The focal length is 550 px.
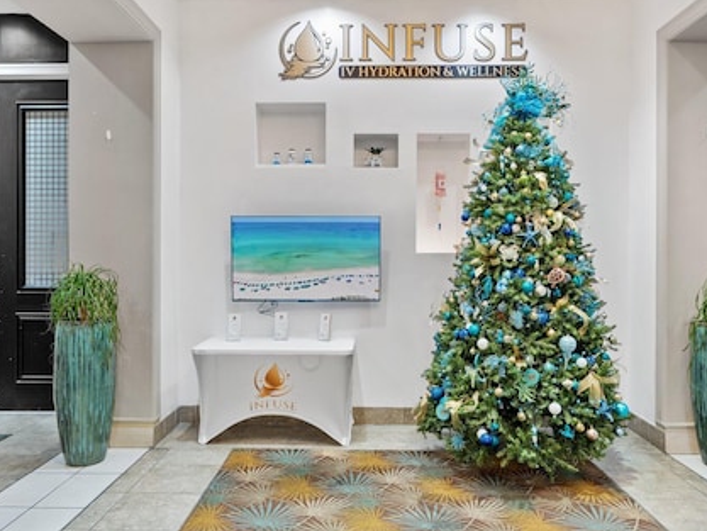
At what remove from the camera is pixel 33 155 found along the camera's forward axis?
4687 millimetres

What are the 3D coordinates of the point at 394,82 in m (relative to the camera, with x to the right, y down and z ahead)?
(0.32, -1.41, 4.29)

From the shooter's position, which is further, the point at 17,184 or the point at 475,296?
the point at 17,184

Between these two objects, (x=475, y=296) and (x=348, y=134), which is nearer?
(x=475, y=296)

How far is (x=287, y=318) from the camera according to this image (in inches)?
166

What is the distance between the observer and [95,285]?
3.55m

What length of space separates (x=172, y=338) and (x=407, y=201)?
2078 millimetres

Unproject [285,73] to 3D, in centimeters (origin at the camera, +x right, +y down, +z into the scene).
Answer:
(-52, -148, 430)

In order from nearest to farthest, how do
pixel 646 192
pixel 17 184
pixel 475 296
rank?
pixel 475 296 → pixel 646 192 → pixel 17 184

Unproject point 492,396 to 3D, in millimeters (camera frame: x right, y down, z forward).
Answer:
(788, 740, 3121)

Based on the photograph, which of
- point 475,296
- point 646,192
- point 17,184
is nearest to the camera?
point 475,296

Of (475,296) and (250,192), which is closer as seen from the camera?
(475,296)

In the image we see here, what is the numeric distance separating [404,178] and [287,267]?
1120mm

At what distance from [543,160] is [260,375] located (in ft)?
7.72

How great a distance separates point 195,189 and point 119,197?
621mm

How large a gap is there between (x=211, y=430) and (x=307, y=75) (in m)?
2.73

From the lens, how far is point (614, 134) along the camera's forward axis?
13.8ft

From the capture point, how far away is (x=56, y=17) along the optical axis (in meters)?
3.45

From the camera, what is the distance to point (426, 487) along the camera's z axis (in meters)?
3.20

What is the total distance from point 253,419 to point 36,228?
2.44 meters

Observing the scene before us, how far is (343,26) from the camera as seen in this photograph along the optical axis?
169 inches

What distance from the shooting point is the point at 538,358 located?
10.3ft

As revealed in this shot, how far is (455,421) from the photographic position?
10.4ft
